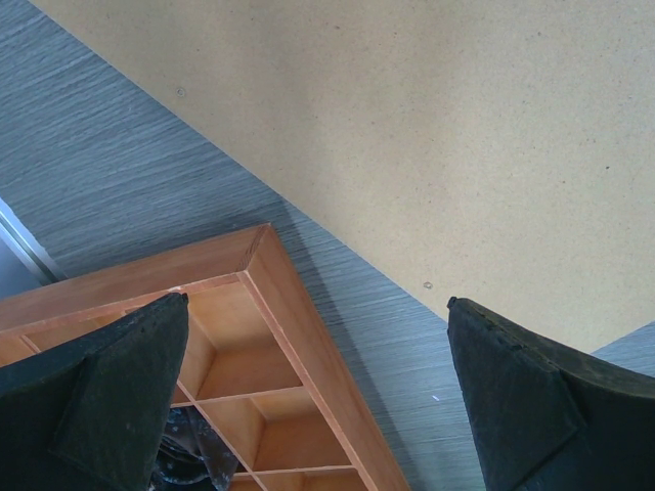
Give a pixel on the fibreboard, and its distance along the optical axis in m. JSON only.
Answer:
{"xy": [464, 134], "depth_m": 0.216}

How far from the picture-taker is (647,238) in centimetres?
23.2

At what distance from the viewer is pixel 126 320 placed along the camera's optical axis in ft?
0.371

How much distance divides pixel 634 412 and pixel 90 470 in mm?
96

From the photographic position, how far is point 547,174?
0.725 ft

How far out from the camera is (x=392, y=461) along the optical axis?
0.364 meters

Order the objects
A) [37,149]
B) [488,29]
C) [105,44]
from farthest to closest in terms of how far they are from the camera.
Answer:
[37,149], [105,44], [488,29]

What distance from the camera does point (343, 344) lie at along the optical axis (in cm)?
30.9

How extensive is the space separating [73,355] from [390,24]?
0.177 meters

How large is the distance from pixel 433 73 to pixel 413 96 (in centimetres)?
1.3

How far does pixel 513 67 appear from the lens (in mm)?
196

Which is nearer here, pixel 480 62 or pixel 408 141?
pixel 480 62

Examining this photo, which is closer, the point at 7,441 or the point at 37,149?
the point at 7,441

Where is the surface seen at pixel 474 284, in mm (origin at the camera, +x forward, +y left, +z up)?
(265, -88, -24)

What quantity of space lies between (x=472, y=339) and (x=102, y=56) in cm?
21.8

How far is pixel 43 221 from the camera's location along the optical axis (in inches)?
11.34

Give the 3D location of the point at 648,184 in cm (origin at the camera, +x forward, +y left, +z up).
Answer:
(21.6, -15.7, 3.0)

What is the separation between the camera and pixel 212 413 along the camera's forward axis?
0.301 meters
